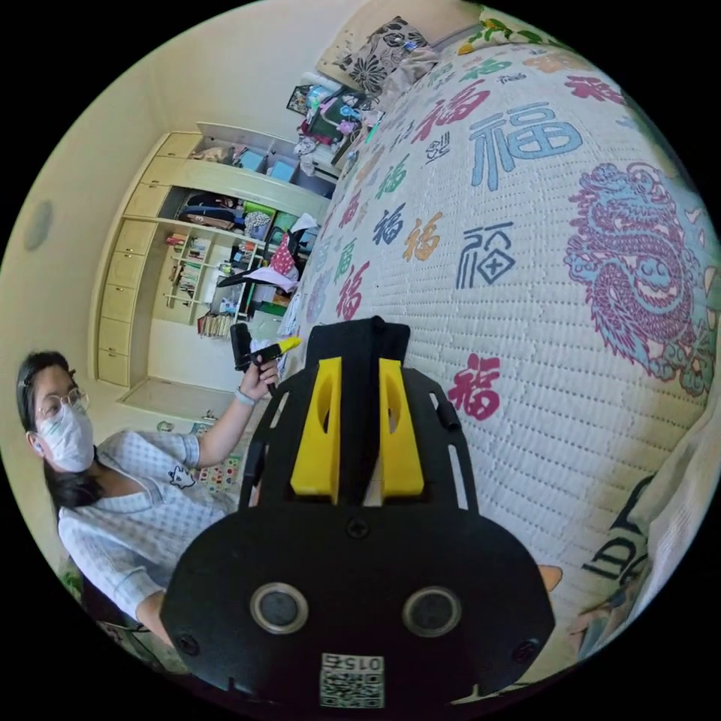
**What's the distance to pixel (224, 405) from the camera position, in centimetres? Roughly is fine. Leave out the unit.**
220

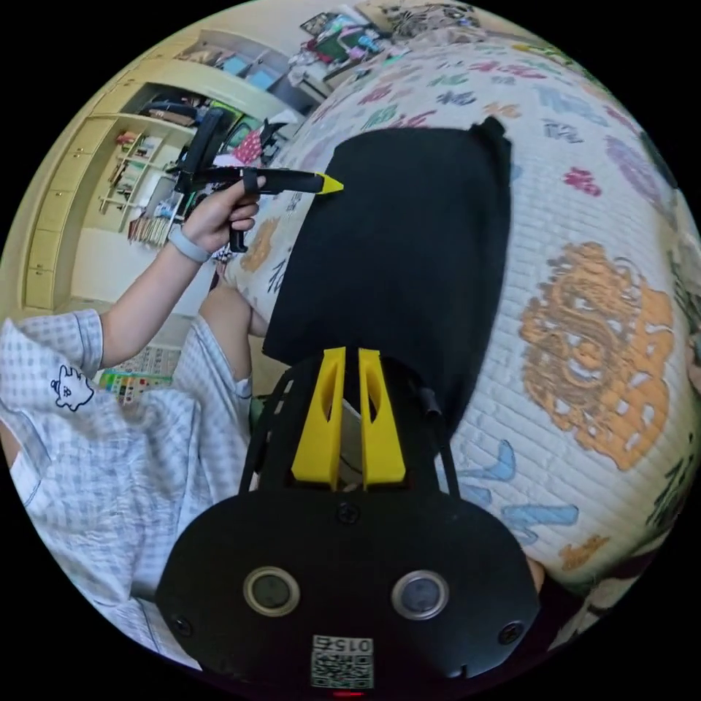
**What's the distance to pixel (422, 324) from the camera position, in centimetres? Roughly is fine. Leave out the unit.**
16

